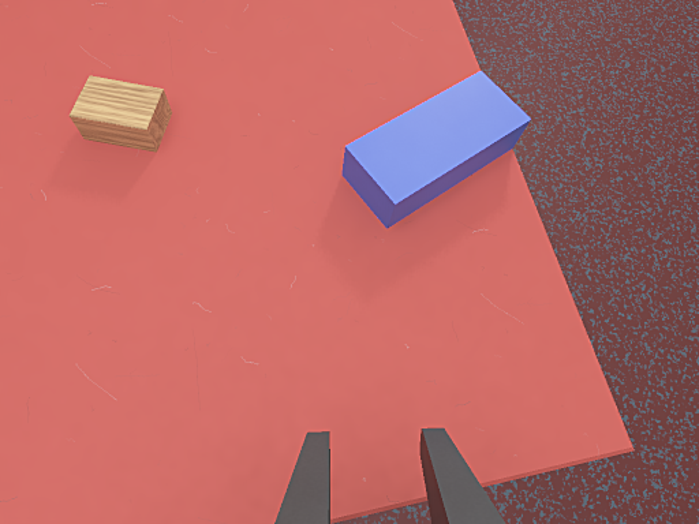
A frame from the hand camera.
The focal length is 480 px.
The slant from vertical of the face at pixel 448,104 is 90°.
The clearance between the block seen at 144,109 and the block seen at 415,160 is 11.2 centimeters.
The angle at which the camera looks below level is 66°.
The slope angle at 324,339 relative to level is 0°.
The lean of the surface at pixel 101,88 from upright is 90°.
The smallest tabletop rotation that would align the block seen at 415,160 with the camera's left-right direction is 37°.
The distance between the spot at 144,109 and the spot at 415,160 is 15.8 centimeters.
